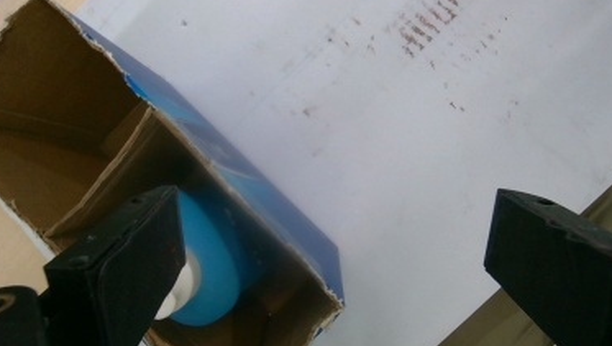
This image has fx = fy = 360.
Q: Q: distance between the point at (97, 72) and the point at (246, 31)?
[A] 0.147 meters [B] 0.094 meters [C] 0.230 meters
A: A
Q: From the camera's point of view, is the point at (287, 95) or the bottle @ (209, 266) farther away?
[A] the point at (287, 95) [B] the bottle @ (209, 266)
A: A
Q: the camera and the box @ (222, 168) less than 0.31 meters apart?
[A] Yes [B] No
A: A
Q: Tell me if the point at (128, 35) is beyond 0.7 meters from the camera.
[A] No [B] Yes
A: A
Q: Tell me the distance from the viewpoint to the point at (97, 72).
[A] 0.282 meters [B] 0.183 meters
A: A
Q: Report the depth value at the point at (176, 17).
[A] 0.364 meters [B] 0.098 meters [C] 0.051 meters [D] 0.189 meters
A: A
